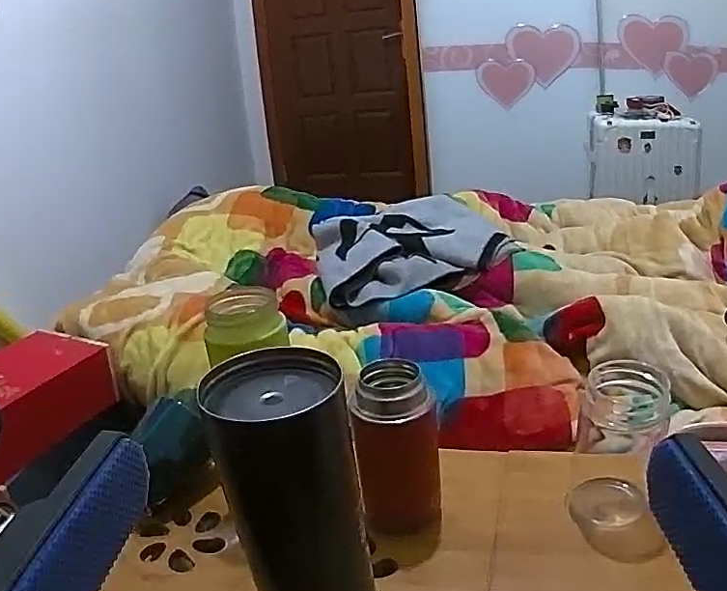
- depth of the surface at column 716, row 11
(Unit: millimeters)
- 1788 mm.
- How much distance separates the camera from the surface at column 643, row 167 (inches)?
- 67.4 in.
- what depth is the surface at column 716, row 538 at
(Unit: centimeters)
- 8.1 cm.
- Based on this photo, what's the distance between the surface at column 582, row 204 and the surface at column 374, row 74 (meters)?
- 1.805 m.
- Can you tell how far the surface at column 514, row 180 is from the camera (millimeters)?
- 2296 mm.
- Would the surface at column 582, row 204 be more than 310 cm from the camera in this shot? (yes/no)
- No.
